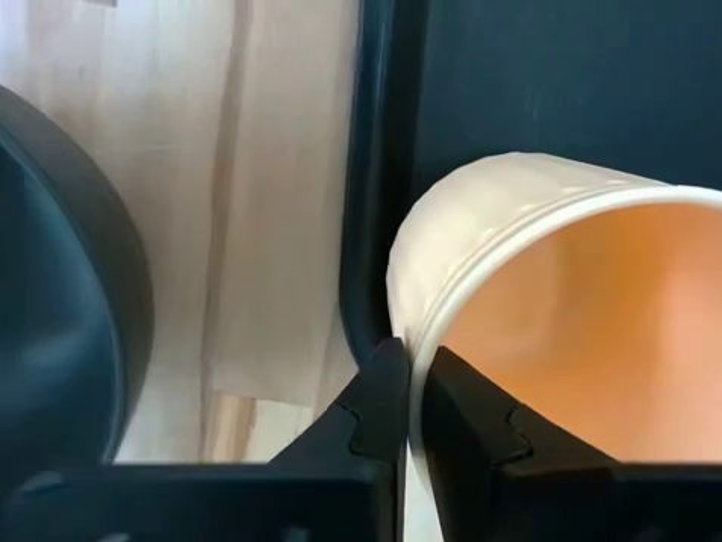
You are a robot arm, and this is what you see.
How far does the camera sit from the cup at pixel <606, 286> (mm)?
Roughly 156 millimeters

In this image, is the spot at <200, 395> over 90 millimeters away from the camera? Reply YES or NO.
YES

In the actual world, the dark bowl at pixel <2, 271> is how far from the cup at pixel <606, 286> (mm)?
Roughly 227 millimeters

Camera distance of the dark bowl at pixel <2, 271> (mm)?
Roughly 197 millimeters

